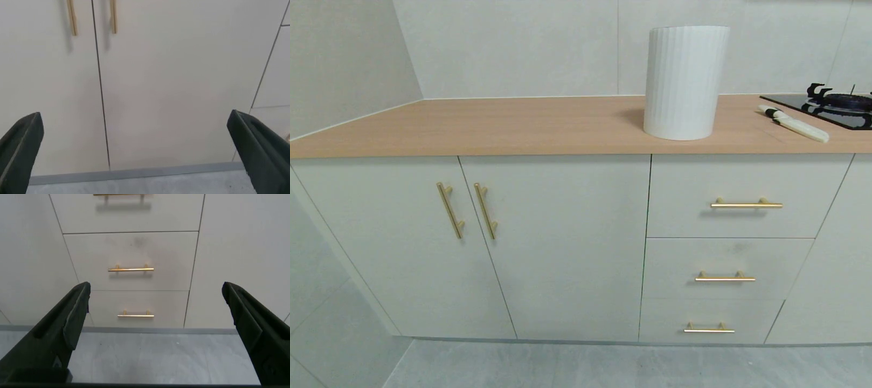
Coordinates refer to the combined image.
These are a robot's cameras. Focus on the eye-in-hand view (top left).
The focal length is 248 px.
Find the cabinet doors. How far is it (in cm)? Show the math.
Position in the image: (181, 66)
Endpoints: (102, 79), (259, 79)
Apparent size = 259 − 102 = 157 px
Physical size ≈ 40.5 cm
Distance from the camera = focal length × physical size / apparent size = 248 × 40.5 / 157 = 64.0 cm
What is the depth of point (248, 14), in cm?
52.6
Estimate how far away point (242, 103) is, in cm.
68.5
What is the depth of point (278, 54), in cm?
59.8
